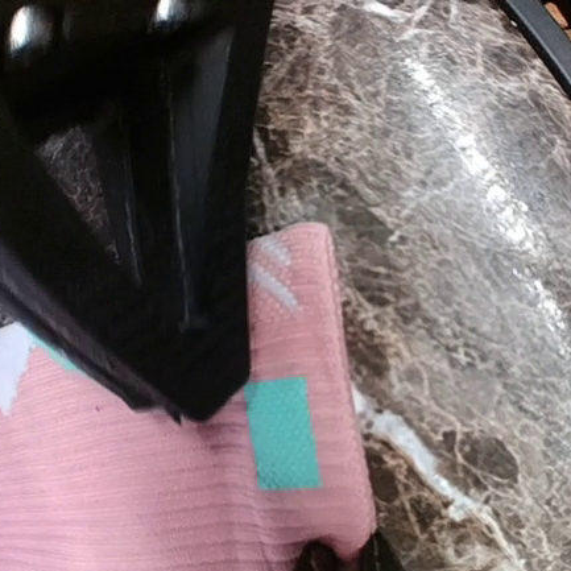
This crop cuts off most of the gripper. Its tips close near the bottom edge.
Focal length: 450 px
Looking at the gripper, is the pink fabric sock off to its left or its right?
Left
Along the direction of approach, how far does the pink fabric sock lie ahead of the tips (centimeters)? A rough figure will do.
Roughly 1 cm
